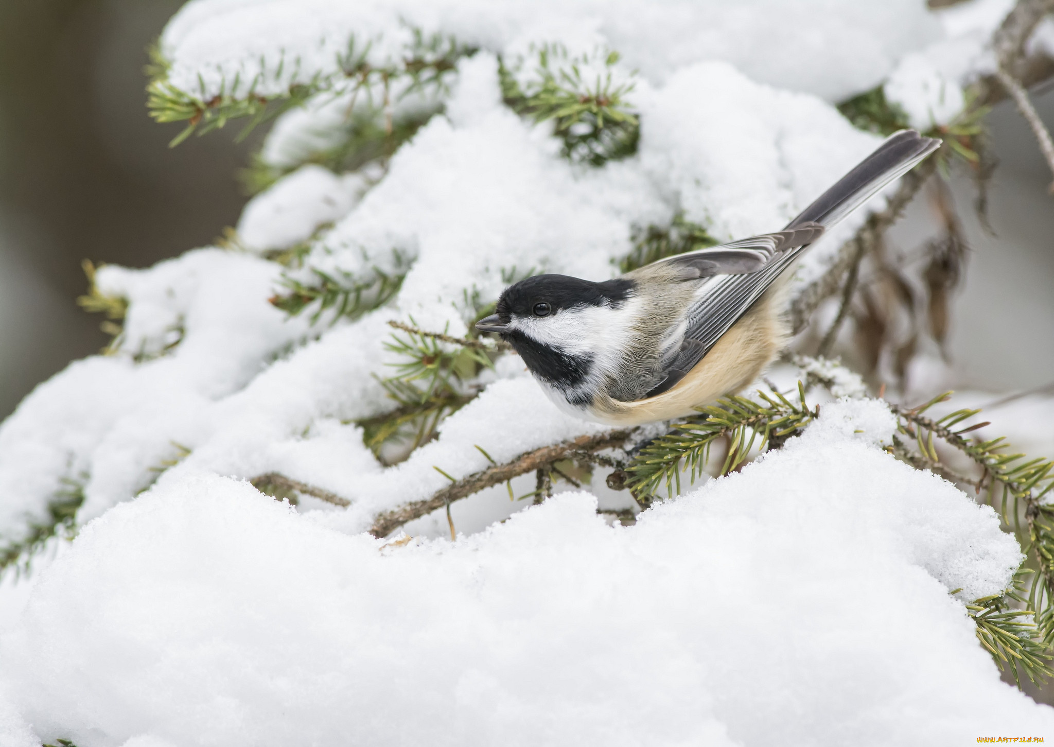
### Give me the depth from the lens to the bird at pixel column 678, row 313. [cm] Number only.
23.1

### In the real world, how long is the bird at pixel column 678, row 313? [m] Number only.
0.122

